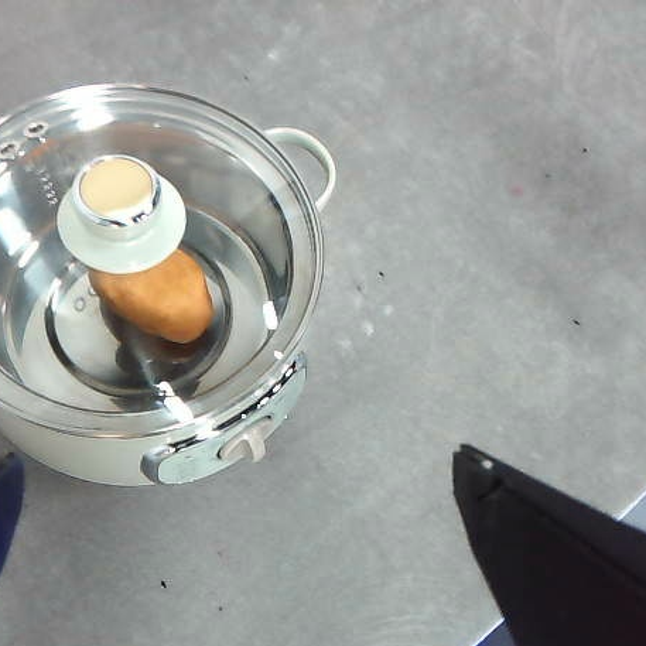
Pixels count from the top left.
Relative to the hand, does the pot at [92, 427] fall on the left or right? Left
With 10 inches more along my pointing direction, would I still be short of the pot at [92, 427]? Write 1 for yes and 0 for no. 0
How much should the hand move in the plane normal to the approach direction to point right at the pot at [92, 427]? 3.1 inches to the left; 3.7 inches down
